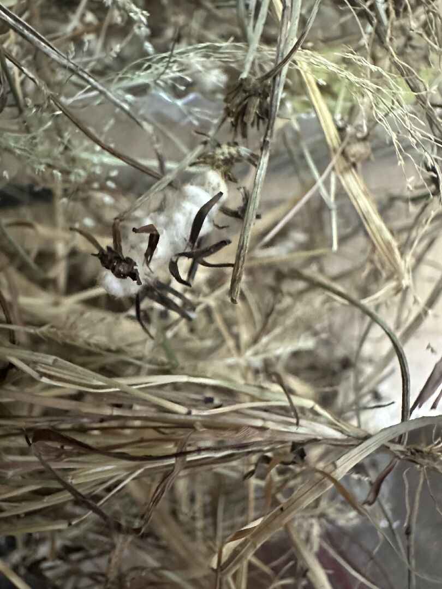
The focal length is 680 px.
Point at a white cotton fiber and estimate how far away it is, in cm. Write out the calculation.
Position in the image: (167, 231)
Endpoints: (108, 293), (219, 174)
Apparent size = √((219 − 108)² + (293 − 174)²) = 163 px
Real size ≈ 2.8 cm
Distance = focal length × real size / apparent size = 680 × 2.8 / 163 = 11.7 cm
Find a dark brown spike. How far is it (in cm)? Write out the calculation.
Position in the image: (202, 218)
Endpoints: (190, 247), (219, 192)
Apparent size = √((219 − 190)² + (247 − 192)²) = 62 px
Real size ≈ 1.0 cm
Distance = focal length × real size / apparent size = 680 × 1.0 / 62 = 11.0 cm
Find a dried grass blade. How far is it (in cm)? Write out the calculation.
Position in the image: (354, 183)
Endpoints: (299, 63), (402, 280)
Apparent size = √((402 − 299)² + (280 − 63)²) = 240 px
Real size ≈ 5.2 cm
Distance = focal length × real size / apparent size = 680 × 5.2 / 240 = 14.7 cm
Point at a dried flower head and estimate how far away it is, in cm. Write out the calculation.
Position in the image: (227, 158)
Endpoints: (196, 162), (257, 155)
Apparent size = √((257 − 196)² + (162 − 155)²) = 61 px
Real size ≈ 1.1 cm
Distance = focal length × real size / apparent size = 680 × 1.1 / 61 = 12.3 cm
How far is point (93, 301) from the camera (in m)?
0.168
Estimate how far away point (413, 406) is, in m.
0.133
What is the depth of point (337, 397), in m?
0.171
